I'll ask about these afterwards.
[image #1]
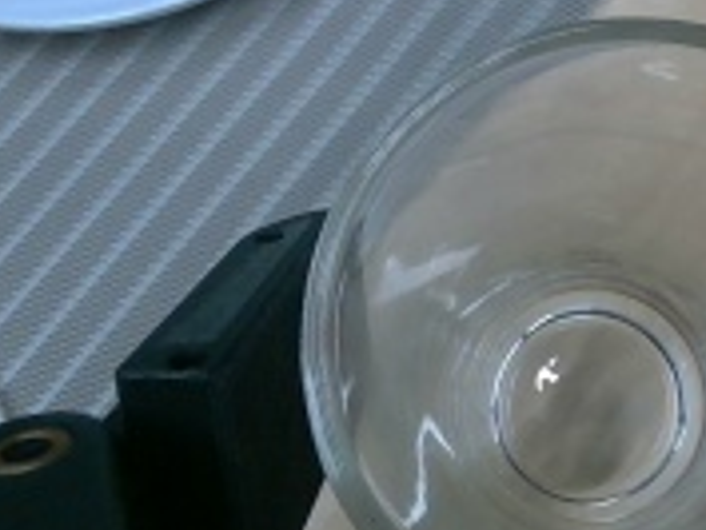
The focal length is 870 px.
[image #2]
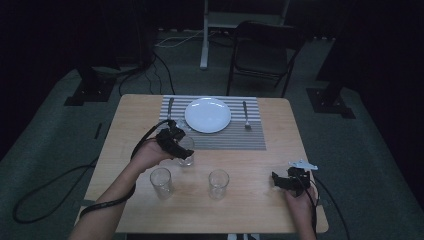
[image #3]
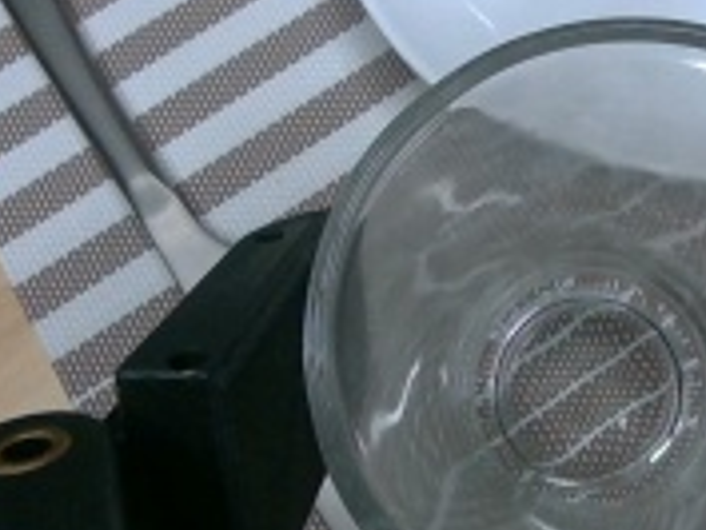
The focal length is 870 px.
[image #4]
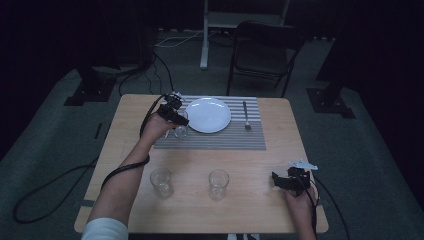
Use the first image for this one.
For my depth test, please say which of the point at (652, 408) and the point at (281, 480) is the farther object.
The point at (652, 408)
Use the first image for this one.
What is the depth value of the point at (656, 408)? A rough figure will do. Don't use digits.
Eighteen centimetres
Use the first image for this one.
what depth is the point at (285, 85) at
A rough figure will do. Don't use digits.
Twenty-five centimetres
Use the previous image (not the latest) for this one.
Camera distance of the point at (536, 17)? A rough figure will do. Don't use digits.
Twenty-two centimetres
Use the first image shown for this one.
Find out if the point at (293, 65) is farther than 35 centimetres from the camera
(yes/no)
No
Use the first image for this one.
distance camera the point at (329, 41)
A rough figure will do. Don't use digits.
Twenty-five centimetres
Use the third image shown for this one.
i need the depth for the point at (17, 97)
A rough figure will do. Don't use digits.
Twenty-five centimetres
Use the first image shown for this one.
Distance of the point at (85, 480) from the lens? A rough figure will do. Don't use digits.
Seven centimetres
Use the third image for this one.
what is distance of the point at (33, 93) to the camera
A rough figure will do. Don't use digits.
Twenty-five centimetres
